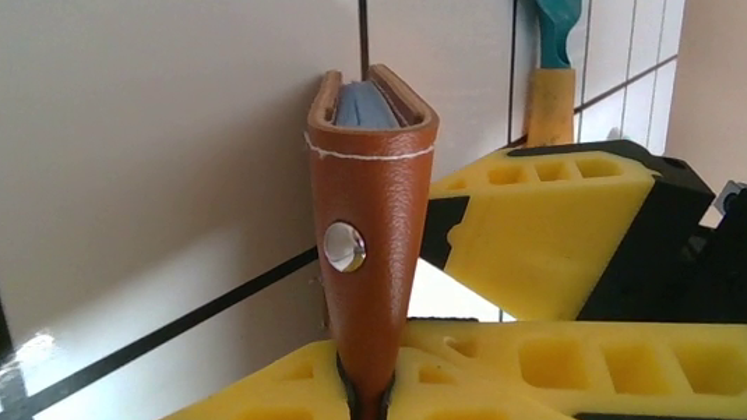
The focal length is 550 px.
How far am I from the card holder at pixel (367, 186), measured at the fingertips? about 4.2 cm
